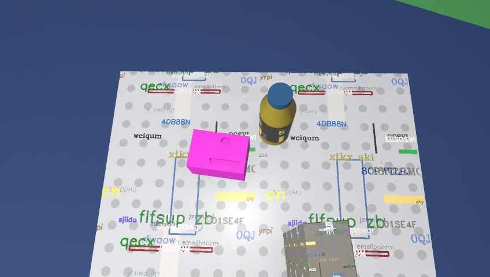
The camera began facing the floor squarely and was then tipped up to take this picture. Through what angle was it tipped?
18°.
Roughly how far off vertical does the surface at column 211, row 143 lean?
90°.
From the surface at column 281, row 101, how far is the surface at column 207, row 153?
13.4 centimetres.
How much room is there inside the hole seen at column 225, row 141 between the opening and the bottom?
0.5 centimetres.
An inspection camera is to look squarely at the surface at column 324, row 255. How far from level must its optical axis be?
90°.
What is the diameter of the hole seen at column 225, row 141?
1.3 centimetres.
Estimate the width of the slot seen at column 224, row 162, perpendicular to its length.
0.9 centimetres.
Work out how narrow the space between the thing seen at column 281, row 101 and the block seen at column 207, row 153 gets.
2.2 centimetres.
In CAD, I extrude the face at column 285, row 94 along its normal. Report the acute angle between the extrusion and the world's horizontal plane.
90°.
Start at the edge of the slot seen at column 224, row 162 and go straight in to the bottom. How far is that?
0.4 centimetres.
